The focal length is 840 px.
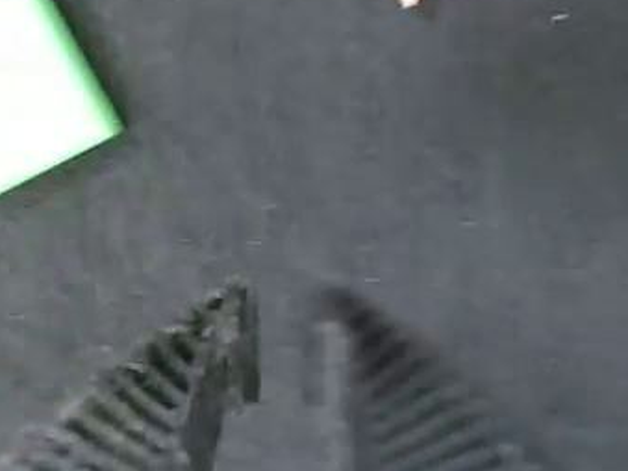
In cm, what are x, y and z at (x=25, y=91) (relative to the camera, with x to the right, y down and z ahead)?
(-5.6, -2.8, 16.3)

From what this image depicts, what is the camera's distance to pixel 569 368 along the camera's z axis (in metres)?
0.192

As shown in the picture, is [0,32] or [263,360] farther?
[263,360]

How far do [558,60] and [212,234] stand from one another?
0.081 metres

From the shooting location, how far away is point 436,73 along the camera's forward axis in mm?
173

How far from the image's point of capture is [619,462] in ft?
0.652

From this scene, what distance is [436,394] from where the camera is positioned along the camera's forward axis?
0.340ft

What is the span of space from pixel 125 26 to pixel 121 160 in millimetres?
28

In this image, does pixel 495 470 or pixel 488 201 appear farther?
pixel 488 201

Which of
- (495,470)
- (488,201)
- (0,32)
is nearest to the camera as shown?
(495,470)

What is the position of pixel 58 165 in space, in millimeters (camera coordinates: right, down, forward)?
(-54, -15, 177)

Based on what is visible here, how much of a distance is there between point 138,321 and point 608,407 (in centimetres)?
10.8

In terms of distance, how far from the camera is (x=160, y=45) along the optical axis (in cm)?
17.0

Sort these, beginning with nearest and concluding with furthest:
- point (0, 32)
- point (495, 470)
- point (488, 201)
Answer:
point (495, 470)
point (0, 32)
point (488, 201)

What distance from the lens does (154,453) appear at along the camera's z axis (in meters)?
0.093

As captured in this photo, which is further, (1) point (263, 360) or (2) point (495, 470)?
(1) point (263, 360)

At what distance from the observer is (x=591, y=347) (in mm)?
191

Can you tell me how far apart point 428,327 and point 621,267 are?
1.73 inches

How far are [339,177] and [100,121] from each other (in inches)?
1.99

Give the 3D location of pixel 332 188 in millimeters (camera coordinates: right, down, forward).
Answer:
(4, -10, 179)

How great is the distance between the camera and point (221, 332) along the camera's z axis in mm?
116

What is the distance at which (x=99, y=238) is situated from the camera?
0.181 meters
